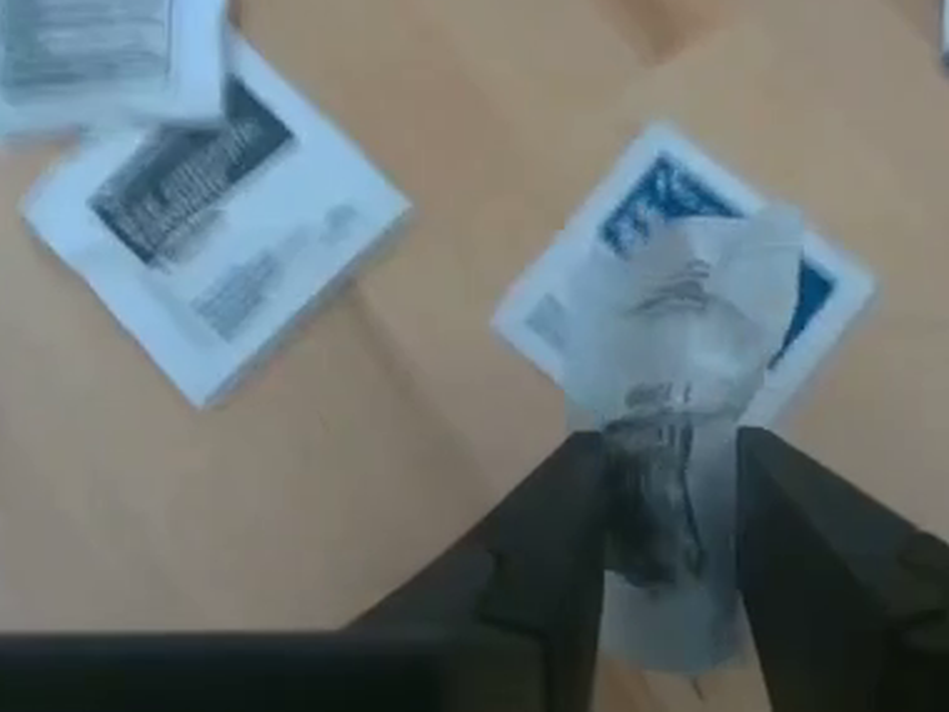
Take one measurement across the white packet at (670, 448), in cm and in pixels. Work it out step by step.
True size ≈ 6.2 cm
Opposite edges: (649, 667), (692, 219)
Size in the image = √((692 − 649)² + (667 − 219)²) = 450 px
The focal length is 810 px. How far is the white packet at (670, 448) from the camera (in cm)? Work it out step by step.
Depth = focal length × true size ÷ size in the image = 810 × 6.2 ÷ 450 = 11.2 cm
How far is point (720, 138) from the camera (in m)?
0.150
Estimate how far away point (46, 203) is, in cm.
15.3
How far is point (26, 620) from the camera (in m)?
0.137
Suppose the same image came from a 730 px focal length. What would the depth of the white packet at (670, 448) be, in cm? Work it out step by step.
Depth = focal length × true size ÷ size in the image = 730 × 6.2 ÷ 450 = 10.1 cm
